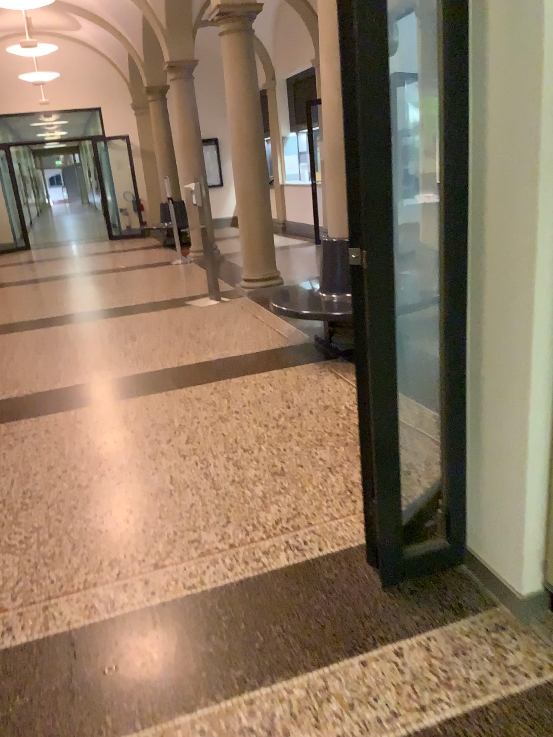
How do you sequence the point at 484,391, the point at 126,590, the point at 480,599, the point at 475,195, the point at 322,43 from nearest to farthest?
the point at 475,195 → the point at 484,391 → the point at 480,599 → the point at 126,590 → the point at 322,43

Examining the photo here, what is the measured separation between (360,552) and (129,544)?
949mm

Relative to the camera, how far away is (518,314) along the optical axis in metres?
1.70

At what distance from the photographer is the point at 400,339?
2322 millimetres

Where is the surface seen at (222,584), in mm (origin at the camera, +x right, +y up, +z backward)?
(-196, -821, -2256)

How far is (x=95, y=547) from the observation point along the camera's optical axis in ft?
8.38

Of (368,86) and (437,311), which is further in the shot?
(437,311)

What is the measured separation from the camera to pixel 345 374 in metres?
4.32

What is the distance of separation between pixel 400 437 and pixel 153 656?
118cm

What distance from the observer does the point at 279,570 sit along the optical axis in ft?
7.57

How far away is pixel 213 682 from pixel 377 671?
0.49m

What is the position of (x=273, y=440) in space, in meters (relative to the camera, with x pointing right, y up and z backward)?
(-0.01, -0.44, -3.39)

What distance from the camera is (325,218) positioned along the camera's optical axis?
4559 mm

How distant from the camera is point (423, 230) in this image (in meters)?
2.08

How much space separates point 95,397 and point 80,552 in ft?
6.27

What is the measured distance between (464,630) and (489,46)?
1.70 meters

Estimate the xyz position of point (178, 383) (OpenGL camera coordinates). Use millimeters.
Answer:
(-695, -162, -4426)

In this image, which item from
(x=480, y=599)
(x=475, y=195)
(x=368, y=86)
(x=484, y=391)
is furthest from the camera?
(x=480, y=599)

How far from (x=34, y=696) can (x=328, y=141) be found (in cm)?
371

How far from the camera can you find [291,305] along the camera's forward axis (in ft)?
14.8

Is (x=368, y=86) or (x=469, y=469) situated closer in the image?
(x=368, y=86)

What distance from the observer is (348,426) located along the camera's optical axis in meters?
3.48

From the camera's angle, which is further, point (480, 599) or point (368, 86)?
point (480, 599)
